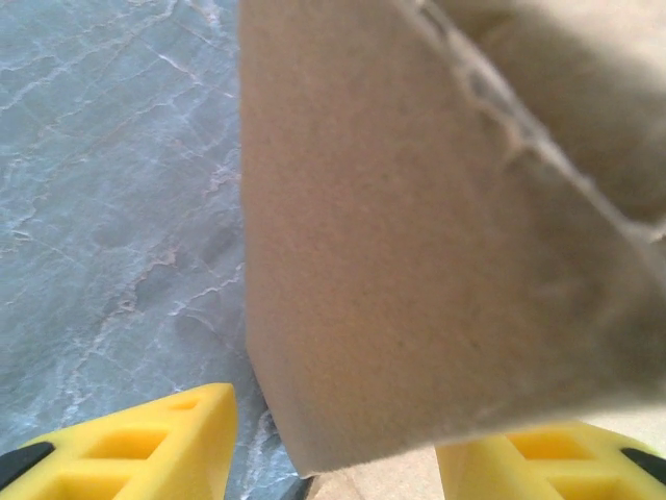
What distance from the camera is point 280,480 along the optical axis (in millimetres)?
158

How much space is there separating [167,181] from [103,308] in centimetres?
5.9

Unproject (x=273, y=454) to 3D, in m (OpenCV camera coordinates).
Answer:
(-0.022, 0.080, 0.160)

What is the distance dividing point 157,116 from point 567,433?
189 mm

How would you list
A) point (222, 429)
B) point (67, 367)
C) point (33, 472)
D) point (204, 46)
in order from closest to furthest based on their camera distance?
point (33, 472)
point (222, 429)
point (67, 367)
point (204, 46)

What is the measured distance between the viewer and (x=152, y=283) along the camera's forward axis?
0.534 feet

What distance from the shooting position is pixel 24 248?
0.15 meters

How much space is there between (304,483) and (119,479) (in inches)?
4.75

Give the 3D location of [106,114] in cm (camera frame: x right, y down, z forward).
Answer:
(-9.6, -6.0, 17.7)

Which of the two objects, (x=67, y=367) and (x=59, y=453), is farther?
(x=67, y=367)

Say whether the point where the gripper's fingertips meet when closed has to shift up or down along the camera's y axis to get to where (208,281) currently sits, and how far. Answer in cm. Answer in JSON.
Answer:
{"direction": "up", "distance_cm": 2.2}

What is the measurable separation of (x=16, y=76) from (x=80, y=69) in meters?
0.02

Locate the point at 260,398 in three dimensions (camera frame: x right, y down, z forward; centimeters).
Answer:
(-2.7, 5.9, 16.5)

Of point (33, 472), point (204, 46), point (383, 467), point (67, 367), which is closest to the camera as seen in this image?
point (33, 472)

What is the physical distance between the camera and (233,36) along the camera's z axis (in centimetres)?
21.3

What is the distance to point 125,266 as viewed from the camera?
6.35 inches

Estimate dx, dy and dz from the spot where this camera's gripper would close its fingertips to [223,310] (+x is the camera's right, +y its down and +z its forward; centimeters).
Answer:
(-4.5, -1.0, 7.6)

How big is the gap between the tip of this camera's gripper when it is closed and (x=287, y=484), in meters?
0.09

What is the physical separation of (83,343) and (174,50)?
0.14 meters

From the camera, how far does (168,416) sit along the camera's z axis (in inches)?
2.91

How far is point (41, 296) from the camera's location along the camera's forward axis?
14.8 centimetres

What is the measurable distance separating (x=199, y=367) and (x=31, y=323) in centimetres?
6.1

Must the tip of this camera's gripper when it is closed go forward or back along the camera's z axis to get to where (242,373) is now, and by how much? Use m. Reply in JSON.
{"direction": "forward", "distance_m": 0.071}

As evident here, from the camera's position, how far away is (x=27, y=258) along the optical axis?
150 mm

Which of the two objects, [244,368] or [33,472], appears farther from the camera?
[244,368]

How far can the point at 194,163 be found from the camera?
184 mm
